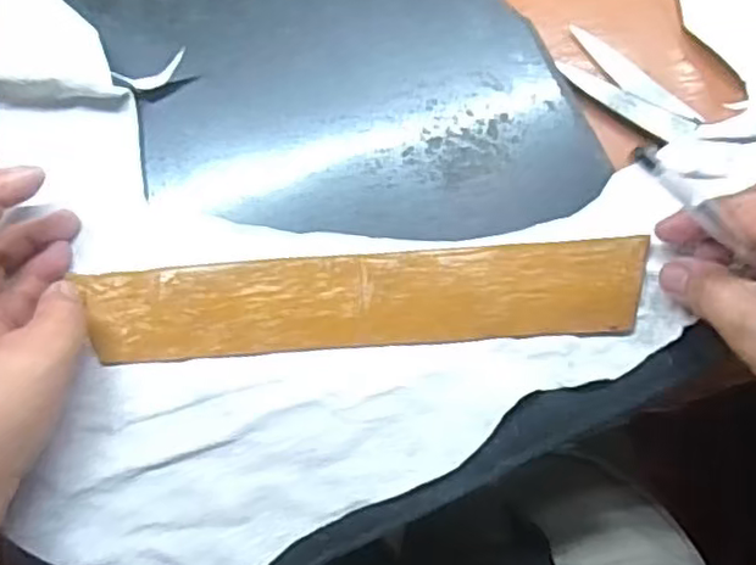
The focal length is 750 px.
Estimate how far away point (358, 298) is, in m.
0.351
